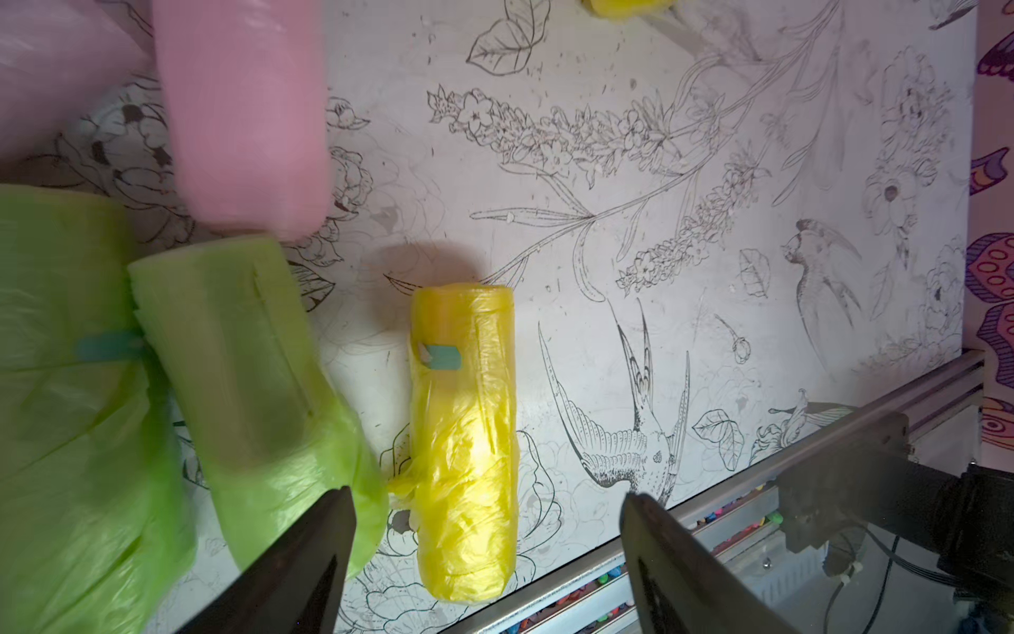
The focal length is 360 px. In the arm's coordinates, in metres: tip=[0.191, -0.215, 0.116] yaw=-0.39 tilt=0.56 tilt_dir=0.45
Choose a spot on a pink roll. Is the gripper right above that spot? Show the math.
Pink roll: pixel (237, 51)
Going straight down, the gripper lands at: (430, 421)
Gap right in the picture ≈ -0.066 m
Gap up in the picture ≈ 0.133 m
Picture right, in the arm's axes = (cos(yaw), sin(yaw)) = (cos(-0.39), sin(-0.39)) = (0.925, -0.380)
Picture up, in the arm's axes = (-sin(yaw), cos(yaw)) = (0.380, 0.925)
Move = gap right × picture right + gap up × picture up = -0.066 × (0.925, -0.380) + 0.133 × (0.380, 0.925) = (-0.011, 0.148) m
Goal = tip + move = (0.191, -0.215) + (-0.011, 0.148) = (0.180, -0.067) m
Distance to move = √((-0.011)² + 0.148²) = 0.148 m
Lined up (within 0.02 m)? 0.148 ≥ 0.02, so no
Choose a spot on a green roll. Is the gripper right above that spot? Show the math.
Green roll: pixel (276, 432)
Going straight down, the gripper lands at: (430, 421)
Gap right in the picture ≈ -0.058 m
Gap up in the picture ≈ 0.007 m, after correcting for the viewing angle (in raw pixels, the point is below the landing spot)
Picture right, in the arm's axes = (cos(yaw), sin(yaw)) = (cos(-0.39), sin(-0.39)) = (0.925, -0.380)
Picture up, in the arm's axes = (-sin(yaw), cos(yaw)) = (0.380, 0.925)
Move = gap right × picture right + gap up × picture up = -0.058 × (0.925, -0.380) + 0.007 × (0.380, 0.925) = (-0.051, 0.029) m
Goal = tip + move = (0.191, -0.215) + (-0.051, 0.029) = (0.140, -0.186) m
Distance to move = √((-0.051)² + 0.029²) = 0.059 m
Lined up (within 0.02 m)? 0.059 ≥ 0.02, so no
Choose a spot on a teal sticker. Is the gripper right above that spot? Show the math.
Teal sticker: pixel (445, 357)
Going straight down, the gripper lands at: (430, 421)
Gap right in the picture ≈ 0.006 m
Gap up in the picture ≈ 0.027 m
Picture right, in the arm's axes = (cos(yaw), sin(yaw)) = (cos(-0.39), sin(-0.39)) = (0.925, -0.380)
Picture up, in the arm's axes = (-sin(yaw), cos(yaw)) = (0.380, 0.925)
Move = gap right × picture right + gap up × picture up = 0.006 × (0.925, -0.380) + 0.027 × (0.380, 0.925) = (0.016, 0.023) m
Goal = tip + move = (0.191, -0.215) + (0.016, 0.023) = (0.207, -0.192) m
Distance to move = √(0.016² + 0.023²) = 0.028 m
Lined up (within 0.02 m)? 0.028 ≥ 0.02, so no
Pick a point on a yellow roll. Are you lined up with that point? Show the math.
Yellow roll: pixel (456, 485)
Going straight down, the gripper lands at: (430, 421)
Gap right in the picture ≈ 0.010 m
Gap up in the picture ≈ -0.027 m
Picture right, in the arm's axes = (cos(yaw), sin(yaw)) = (cos(-0.39), sin(-0.39)) = (0.925, -0.380)
Picture up, in the arm's axes = (-sin(yaw), cos(yaw)) = (0.380, 0.925)
Move = gap right × picture right + gap up × picture up = 0.010 × (0.925, -0.380) + (-0.027) × (0.380, 0.925) = (-0.001, -0.029) m
Goal = tip + move = (0.191, -0.215) + (-0.001, -0.029) = (0.190, -0.244) m
Distance to move = √((-0.001)² + (-0.029)²) = 0.029 m
Lined up (within 0.02 m)? 0.029 ≥ 0.02, so no
